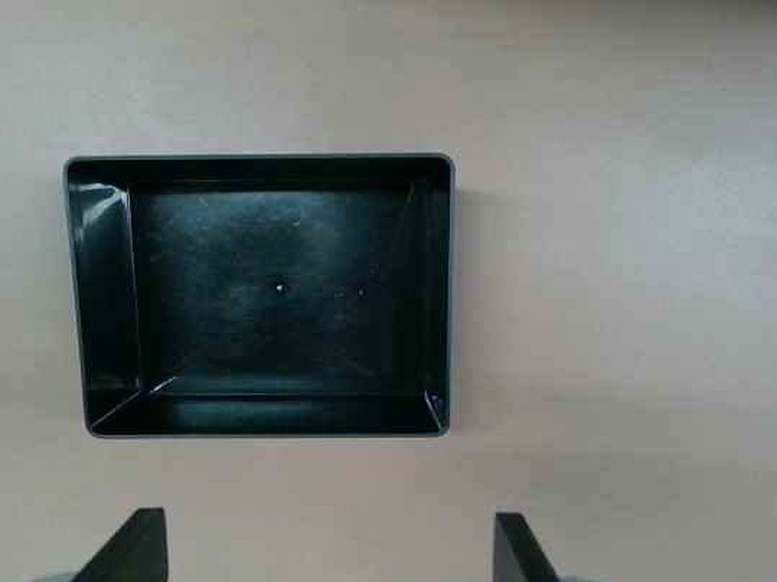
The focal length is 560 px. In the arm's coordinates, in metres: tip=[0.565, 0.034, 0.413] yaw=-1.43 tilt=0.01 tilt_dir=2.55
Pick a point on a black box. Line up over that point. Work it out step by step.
Black box: pixel (261, 160)
Spot straight below the gripper: (361, 331)
Error right in the image ≈ -0.080 m
Error up in the image ≈ 0.158 m
Image right, in the arm's axes = (cos(yaw), sin(yaw)) = (cos(-1.43), sin(-1.43)) = (0.140, -0.990)
Image up, in the arm's axes = (-sin(yaw), cos(yaw)) = (0.990, 0.140)
Move = error right * image right + error up * image up = -0.080 * (0.140, -0.990) + 0.158 * (0.990, 0.140) = (0.145, 0.101) m
New position = tip + move = (0.565, 0.034) + (0.145, 0.101) = (0.710, 0.135) m
Distance to move = sqrt(0.145^2 + 0.101^2) = 0.177 m
Lined up before the move (within 0.02 m)? 0.177 >= 0.02, so no
